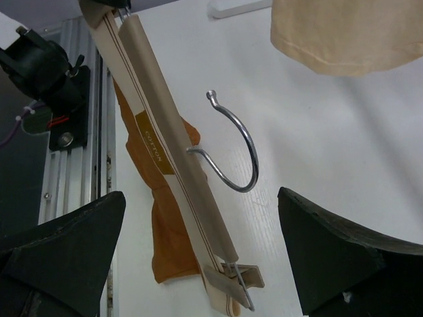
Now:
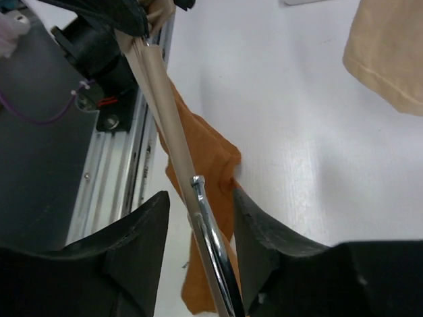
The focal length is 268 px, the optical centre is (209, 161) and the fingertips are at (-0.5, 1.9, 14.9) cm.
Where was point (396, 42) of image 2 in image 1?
[304, 18]
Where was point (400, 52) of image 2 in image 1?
[308, 25]
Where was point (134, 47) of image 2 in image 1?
[106, 22]
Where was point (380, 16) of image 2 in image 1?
out of view
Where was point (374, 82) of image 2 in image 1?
[295, 53]
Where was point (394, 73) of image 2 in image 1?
[308, 42]
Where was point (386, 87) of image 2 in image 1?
[304, 55]
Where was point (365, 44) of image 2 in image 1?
[284, 22]
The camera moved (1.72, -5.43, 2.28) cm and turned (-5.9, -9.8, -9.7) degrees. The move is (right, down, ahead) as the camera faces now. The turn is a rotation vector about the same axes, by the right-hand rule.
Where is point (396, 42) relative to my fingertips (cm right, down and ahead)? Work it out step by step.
Match in image 1: (304, 18)
Lens distortion: small
Without the rotation = (304, 18) rotated by (5.9, 9.8, 9.7) degrees = (398, -10)
Shift in y = -10 - 42 = -52 px
Pixels from centre = -10 - 161 = -171 px
Depth = (focal length * move down - pixels from centre * move ahead) / shift = (268 * (-5.43) - (-171) * 2.28) / (-52) = (-1455.24 - (-389.88)) / (-52) = -1065.36 / (-52) = 20.5 cm
Right of the camera ~ 14.5 cm
Down from the camera ~ -9.3 cm
Offset = (right, down, depth) - fingertips = (14.5, -9.3, 20.5) - (-0.5, 1.9, 14.9) = (15.0, -11.2, 5.6) cm
Is that point where the fingertips would close? no
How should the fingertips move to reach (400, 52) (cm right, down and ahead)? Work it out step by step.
Match in image 1: (308, 25)
Lens distortion: small
Without the rotation = (308, 25) rotated by (5.9, 9.8, 9.7) degrees = (401, -1)
Shift in y = -1 - 52 = -53 px
Pixels from centre = -1 - 161 = -162 px
Depth = (focal length * move down - pixels from centre * move ahead) / shift = (268 * (-5.43) - (-162) * 2.28) / (-53) = (-1455.24 - (-369.36)) / (-53) = -1085.88 / (-53) = 20.5 cm
Right of the camera ~ 14.8 cm
Down from the camera ~ -8.5 cm
Offset = (right, down, depth) - fingertips = (14.8, -8.5, 20.5) - (-0.5, 1.9, 14.9) = (15.3, -10.4, 5.6) cm
Is that point where the fingertips would close? no
